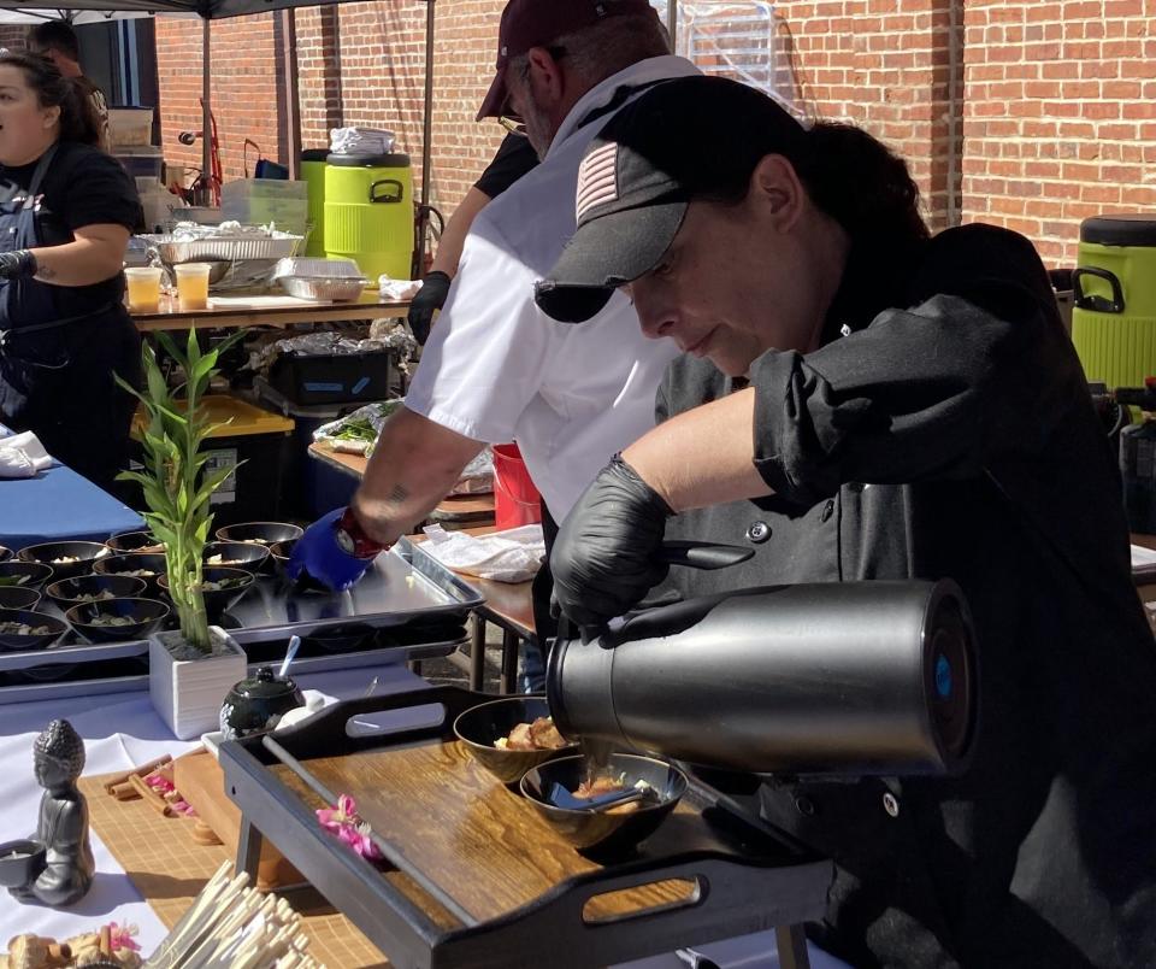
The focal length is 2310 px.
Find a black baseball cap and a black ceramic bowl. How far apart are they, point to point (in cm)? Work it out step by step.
Black baseball cap: at (660, 181), depth ≈ 189.4 cm
Black ceramic bowl: at (611, 818), depth ≈ 185.5 cm
Gap in the image plane ≈ 51.8 cm
Depth gap = 189.4 - 185.5 = 3.9 cm
Distance = √(gap in the image plane² + depth gap²) = √(51.8² + 3.9²) = 51.9 cm
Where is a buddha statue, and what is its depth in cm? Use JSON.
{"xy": [60, 821], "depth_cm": 216.8}
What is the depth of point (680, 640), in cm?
179.7
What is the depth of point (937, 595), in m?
1.710
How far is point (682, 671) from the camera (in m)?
1.788
